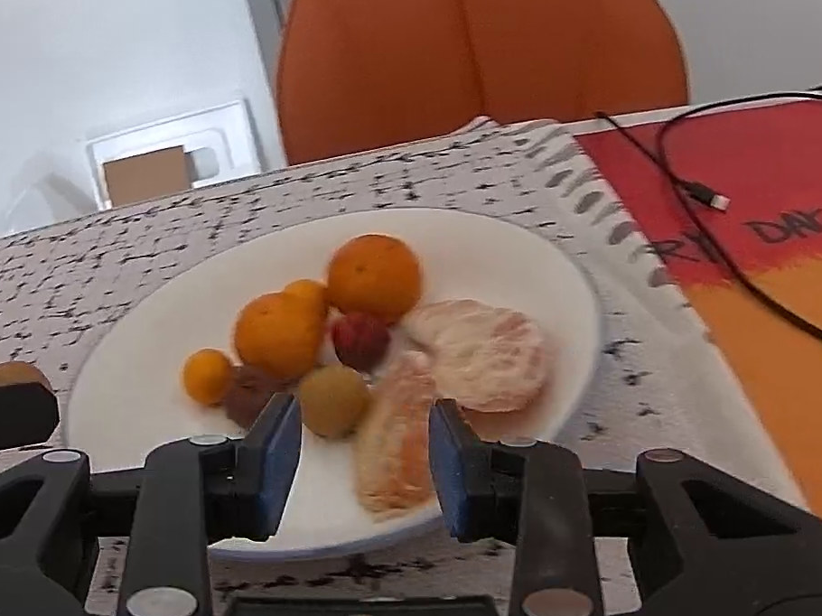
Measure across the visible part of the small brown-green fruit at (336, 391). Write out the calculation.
True size ~ 2.8 cm
Opposite edges: (312, 433), (350, 368)
Size in pixels = sqrt((350 - 312)**2 + (433 - 368)**2) = 75 px
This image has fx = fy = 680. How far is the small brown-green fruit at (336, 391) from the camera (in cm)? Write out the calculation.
Distance = focal length * true size / size in pixels = 680 * 2.8 / 75 = 25.4 cm
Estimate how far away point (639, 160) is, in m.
0.422
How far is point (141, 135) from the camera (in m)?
1.737
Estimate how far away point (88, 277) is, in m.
0.430
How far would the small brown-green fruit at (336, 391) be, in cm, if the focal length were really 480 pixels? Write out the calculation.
Distance = focal length * true size / size in pixels = 480 * 2.8 / 75 = 17.9 cm
